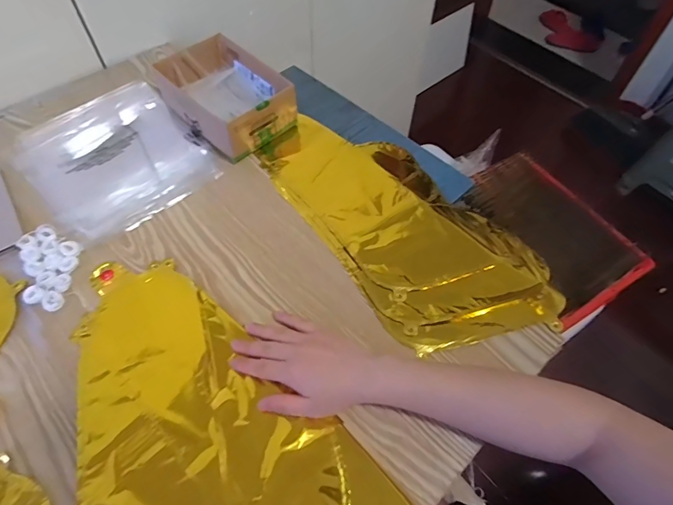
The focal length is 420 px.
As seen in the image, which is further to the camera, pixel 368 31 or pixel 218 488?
pixel 368 31

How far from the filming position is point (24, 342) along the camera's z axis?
44.9cm

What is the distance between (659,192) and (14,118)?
210.2 cm

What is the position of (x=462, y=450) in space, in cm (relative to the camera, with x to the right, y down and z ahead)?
(11.9, 18.8, 40.0)

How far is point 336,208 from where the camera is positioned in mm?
561

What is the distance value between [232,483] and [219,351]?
127mm

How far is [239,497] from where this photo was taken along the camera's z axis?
369mm

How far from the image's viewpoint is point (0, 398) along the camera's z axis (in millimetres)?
416

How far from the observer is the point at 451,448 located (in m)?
0.401

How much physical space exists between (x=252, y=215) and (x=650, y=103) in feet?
8.098

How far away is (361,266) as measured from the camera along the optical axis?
51.2 centimetres

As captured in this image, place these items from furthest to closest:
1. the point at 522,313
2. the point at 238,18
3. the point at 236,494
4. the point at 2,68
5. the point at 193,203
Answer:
1. the point at 238,18
2. the point at 2,68
3. the point at 193,203
4. the point at 522,313
5. the point at 236,494

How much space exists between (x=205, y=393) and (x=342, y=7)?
1339 millimetres

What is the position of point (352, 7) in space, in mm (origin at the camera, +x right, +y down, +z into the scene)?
(50, -793, 1364)

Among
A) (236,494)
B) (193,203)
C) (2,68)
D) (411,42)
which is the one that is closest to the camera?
(236,494)

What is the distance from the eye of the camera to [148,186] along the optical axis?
57.6cm

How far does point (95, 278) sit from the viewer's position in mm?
492

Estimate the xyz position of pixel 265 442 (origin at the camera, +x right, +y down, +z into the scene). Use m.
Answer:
(-0.067, 0.180, 0.399)

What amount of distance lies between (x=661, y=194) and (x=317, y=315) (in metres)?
1.860

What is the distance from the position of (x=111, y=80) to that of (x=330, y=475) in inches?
27.54

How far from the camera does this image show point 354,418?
41.5 cm

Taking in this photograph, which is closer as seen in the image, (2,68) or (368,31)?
(2,68)
